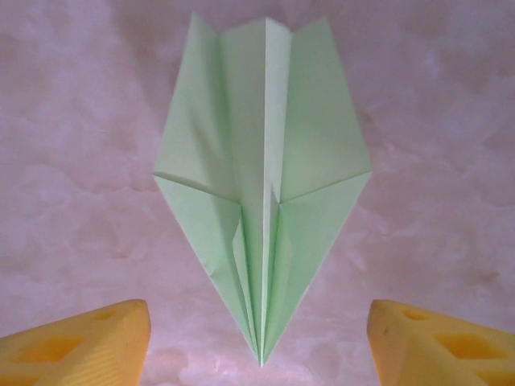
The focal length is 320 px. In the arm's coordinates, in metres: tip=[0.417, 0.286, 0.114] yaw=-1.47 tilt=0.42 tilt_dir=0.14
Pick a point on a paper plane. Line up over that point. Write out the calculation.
Paper plane: pixel (264, 193)
Spot straight below the gripper: (261, 251)
Gap right in the picture ≈ 0.003 m
Gap up in the picture ≈ 0.035 m
Picture right, in the arm's axes = (cos(yaw), sin(yaw)) = (cos(-1.47), sin(-1.47)) = (0.101, -0.995)
Picture up, in the arm's axes = (-sin(yaw), cos(yaw)) = (0.995, 0.101)
Move = gap right × picture right + gap up × picture up = 0.003 × (0.101, -0.995) + 0.035 × (0.995, 0.101) = (0.035, 0.001) m
New position = tip + move = (0.417, 0.286) + (0.035, 0.001) = (0.452, 0.287) m
Distance to move = √(0.035² + 0.001²) = 0.035 m
Lined up to begin with (within 0.02 m)? 0.035 ≥ 0.02, so no
